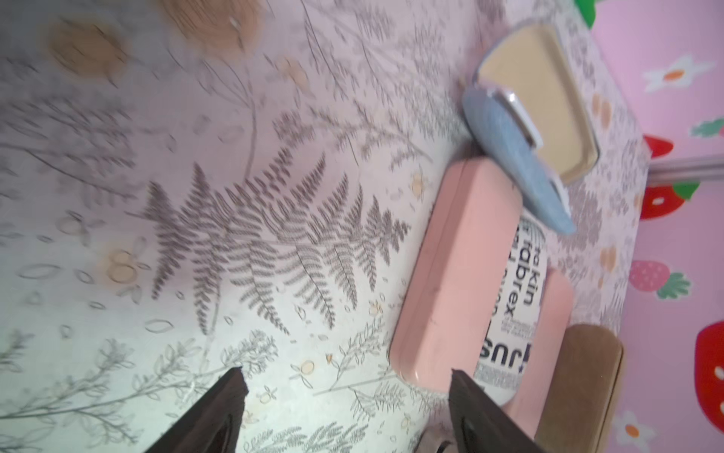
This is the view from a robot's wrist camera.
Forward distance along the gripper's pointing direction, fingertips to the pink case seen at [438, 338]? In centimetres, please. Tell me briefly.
The pink case seen at [438, 338] is 6.0 centimetres ahead.
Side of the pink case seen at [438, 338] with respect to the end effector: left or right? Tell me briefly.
The pink case seen at [438, 338]? right.
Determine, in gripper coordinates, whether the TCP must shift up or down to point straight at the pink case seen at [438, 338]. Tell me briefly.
You'd move down.
